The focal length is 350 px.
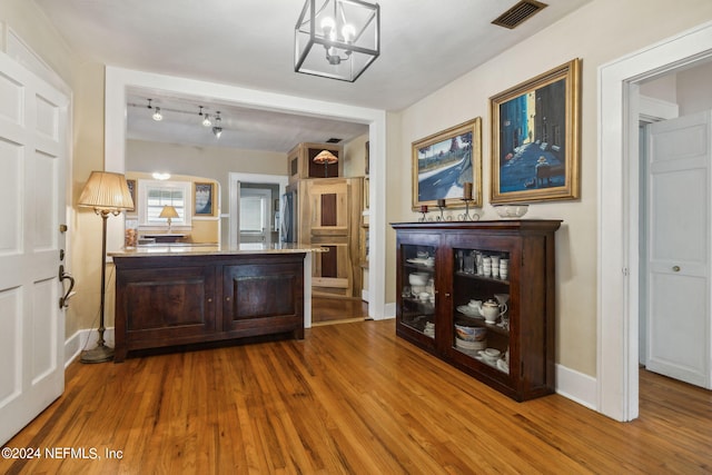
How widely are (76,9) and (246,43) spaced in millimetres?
1101

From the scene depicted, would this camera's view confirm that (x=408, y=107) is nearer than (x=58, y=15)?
No

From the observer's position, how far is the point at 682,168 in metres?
2.54

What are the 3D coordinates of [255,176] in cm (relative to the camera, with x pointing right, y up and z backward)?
(-194, 118, -671)

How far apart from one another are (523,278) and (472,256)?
0.54 meters

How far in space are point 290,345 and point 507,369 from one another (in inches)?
75.8

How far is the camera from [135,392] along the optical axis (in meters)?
2.36

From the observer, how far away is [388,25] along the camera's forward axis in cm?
250

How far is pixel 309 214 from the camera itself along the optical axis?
5.71 meters

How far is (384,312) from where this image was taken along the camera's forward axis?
172 inches

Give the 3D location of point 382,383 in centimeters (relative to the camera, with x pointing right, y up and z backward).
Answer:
(19, -105, -252)

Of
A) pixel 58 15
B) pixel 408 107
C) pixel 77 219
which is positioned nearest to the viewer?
pixel 58 15

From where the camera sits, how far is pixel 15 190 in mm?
1856

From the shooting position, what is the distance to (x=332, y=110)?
4.03 m

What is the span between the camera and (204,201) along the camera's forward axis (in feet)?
21.9

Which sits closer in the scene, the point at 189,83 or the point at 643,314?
the point at 643,314

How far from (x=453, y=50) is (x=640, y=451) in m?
2.90

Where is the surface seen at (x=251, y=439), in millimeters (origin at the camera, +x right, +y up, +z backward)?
(-545, -1062, -1830)

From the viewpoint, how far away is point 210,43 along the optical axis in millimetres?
2771

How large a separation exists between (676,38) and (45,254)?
3.74 m

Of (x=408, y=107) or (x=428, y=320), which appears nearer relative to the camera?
(x=428, y=320)

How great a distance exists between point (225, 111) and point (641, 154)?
4.50 metres

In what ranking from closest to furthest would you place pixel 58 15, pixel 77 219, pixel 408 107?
pixel 58 15
pixel 77 219
pixel 408 107
